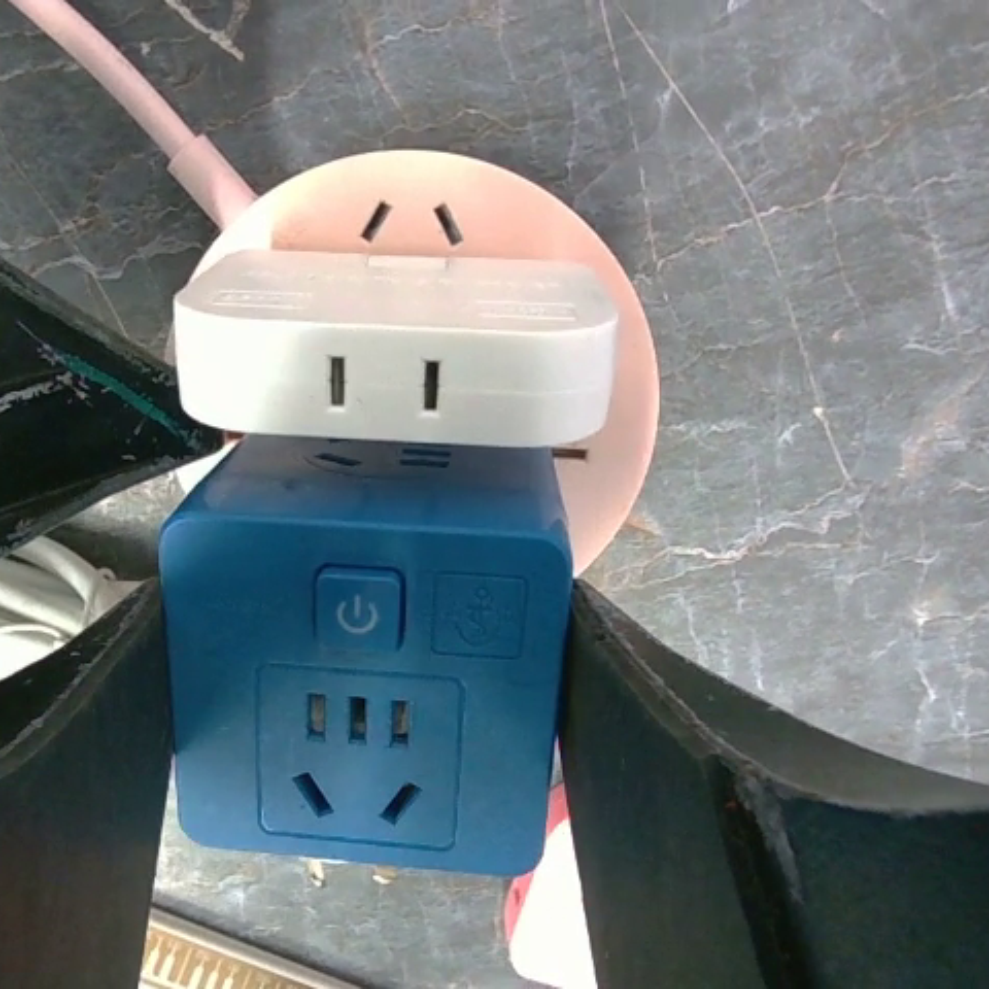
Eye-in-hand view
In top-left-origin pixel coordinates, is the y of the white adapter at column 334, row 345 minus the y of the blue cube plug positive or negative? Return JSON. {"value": "negative"}
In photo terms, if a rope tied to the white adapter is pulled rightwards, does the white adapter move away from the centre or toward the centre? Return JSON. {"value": "toward the centre"}
